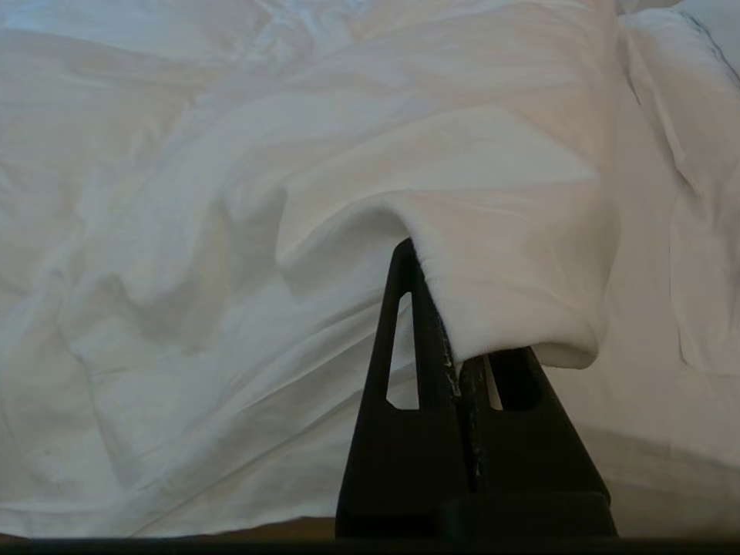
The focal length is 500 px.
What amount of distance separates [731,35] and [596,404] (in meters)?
0.621

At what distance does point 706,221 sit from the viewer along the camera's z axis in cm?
54.6

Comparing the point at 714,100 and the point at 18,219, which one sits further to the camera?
the point at 714,100

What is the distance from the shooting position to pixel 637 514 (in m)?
0.483

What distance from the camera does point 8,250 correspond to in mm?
434

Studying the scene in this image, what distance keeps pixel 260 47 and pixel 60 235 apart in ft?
1.291

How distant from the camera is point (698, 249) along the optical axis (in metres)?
0.523

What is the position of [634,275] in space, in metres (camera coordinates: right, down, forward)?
(0.275, -0.002, 0.496)

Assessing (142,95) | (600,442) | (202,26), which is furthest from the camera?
(202,26)

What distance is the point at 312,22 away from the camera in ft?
2.529

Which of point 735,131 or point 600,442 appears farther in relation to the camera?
point 735,131

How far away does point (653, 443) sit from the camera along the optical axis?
0.422m

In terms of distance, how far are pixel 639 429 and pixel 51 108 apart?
65.9cm

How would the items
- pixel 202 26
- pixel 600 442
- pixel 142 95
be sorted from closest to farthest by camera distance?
pixel 600 442, pixel 142 95, pixel 202 26

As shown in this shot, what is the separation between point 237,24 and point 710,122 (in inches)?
26.42

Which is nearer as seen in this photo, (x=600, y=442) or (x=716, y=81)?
(x=600, y=442)

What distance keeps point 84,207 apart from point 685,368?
0.576 m

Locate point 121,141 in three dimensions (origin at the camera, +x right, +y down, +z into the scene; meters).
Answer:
(-0.253, -0.139, 0.524)

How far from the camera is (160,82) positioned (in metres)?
0.600

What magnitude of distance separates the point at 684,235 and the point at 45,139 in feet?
2.238

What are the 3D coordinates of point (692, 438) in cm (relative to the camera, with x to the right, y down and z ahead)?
(28.8, 14.5, 42.0)

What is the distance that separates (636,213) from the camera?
1.839ft

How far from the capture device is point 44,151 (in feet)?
1.646
